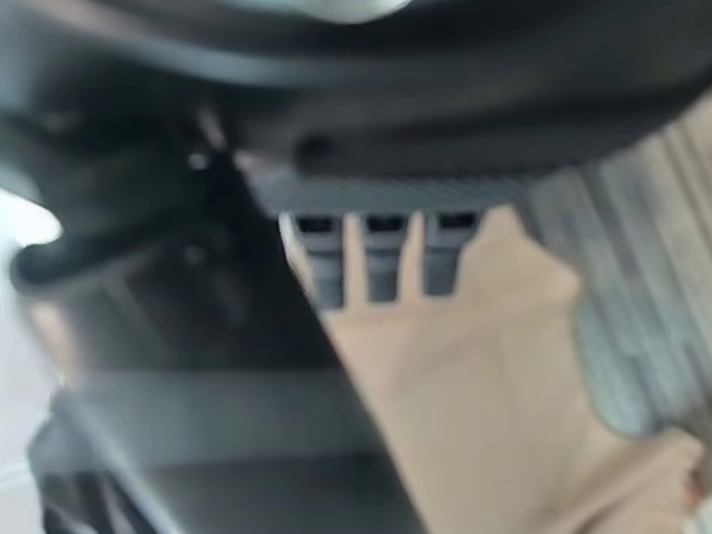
What distance separates pixel 609,322 from the camera? Roughly is fine. Reply in plain English.

From the look of it, pixel 609,322 is 70 centimetres from the camera.

What is the true 3D distance from pixel 676,290 to pixel 447,174? Roughly is fine. Reply in plain English.

The straight-line distance between pixel 676,290 and pixel 447,174 is 70 centimetres.

Which is at a greater distance from the camera, pixel 398,96 or pixel 676,290? Reply in plain English.

From the camera's viewpoint, the farther of pixel 398,96 and pixel 676,290 is pixel 676,290.

Pixel 447,174 — depth? Roughly is fine. Reply in plain English.

Seen from the camera, pixel 447,174 lies at a depth of 6 centimetres.

Looking at this photo, what's the depth of pixel 522,168? Roughly is fine. Reply in plain English.

Pixel 522,168 has a depth from the camera of 6 centimetres.

If you stretched a string from pixel 522,168 straight to pixel 398,96, how long would it be? Roughly is fine. Reply in plain English.

The vector from pixel 522,168 to pixel 398,96 has a length of 2 centimetres.

Need depth of pixel 202,267 from the camera. Roughly is fine. Reply in plain English.

Looking through the camera, pixel 202,267 is about 6 centimetres away.

